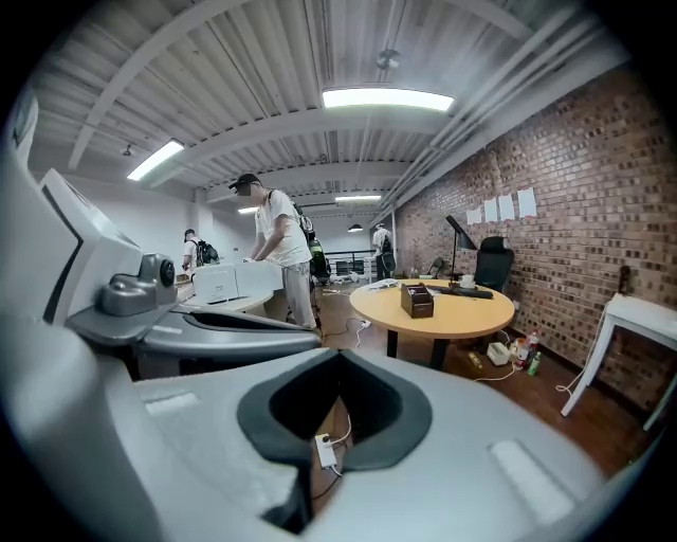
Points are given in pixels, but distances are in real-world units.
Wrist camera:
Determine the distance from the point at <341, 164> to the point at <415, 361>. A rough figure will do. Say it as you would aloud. three hundred seventy-eight centimetres
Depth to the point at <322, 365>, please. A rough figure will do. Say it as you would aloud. nine centimetres
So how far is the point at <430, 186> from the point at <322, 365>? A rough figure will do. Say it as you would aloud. four hundred eight centimetres
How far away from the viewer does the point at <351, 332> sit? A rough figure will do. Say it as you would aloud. two hundred three centimetres
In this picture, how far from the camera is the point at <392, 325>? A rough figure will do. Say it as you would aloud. sixty centimetres
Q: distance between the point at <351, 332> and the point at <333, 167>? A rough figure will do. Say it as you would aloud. three hundred thirty-three centimetres
